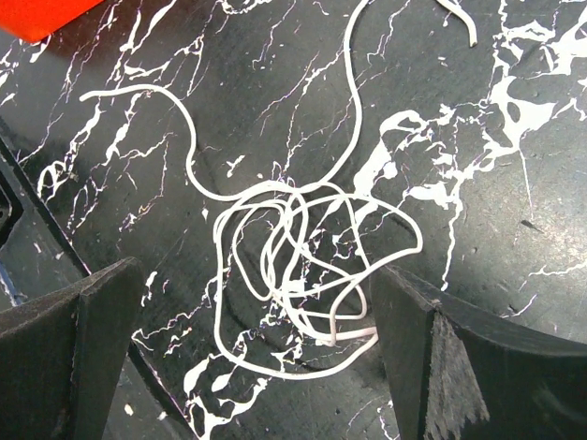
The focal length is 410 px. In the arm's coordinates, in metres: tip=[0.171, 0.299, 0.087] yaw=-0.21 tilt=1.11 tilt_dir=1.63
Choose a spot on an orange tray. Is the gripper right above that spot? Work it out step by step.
Orange tray: pixel (30, 13)
Spot straight below the gripper: (323, 273)
Offset right in the image ≈ -0.226 m
Offset up in the image ≈ 0.206 m
Image right, in the arm's axes = (cos(yaw), sin(yaw)) = (cos(-0.21), sin(-0.21)) = (0.978, -0.208)
Image up, in the arm's axes = (-sin(yaw), cos(yaw)) = (0.208, 0.978)
Move = offset right · image right + offset up · image up = -0.226 · (0.978, -0.208) + 0.206 · (0.208, 0.978) = (-0.178, 0.248) m
Target = tip + move = (0.171, 0.299) + (-0.178, 0.248) = (-0.007, 0.547) m
Length of the move = √((-0.178)² + 0.248²) = 0.305 m
Lined up (within 0.02 m)? 0.305 ≥ 0.02, so no
